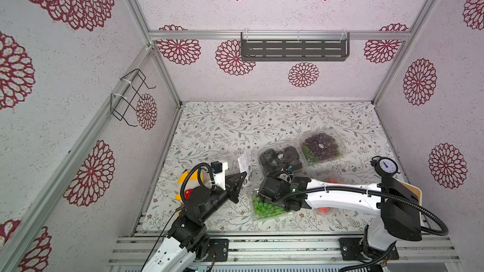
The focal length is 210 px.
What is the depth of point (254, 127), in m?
1.13
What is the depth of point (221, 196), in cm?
66.9
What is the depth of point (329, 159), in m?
0.97
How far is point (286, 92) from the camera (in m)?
1.24
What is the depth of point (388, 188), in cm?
49.2
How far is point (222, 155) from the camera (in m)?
1.02
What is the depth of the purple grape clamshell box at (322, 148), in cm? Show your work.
Endpoints: (322, 131), (322, 164)
Real span ≈ 16.1 cm
Span in the image = 164 − 131 = 33 px
Distance from the camera = focal length × real span / span in the image = 210 × 16.1 / 33 = 102.5 cm
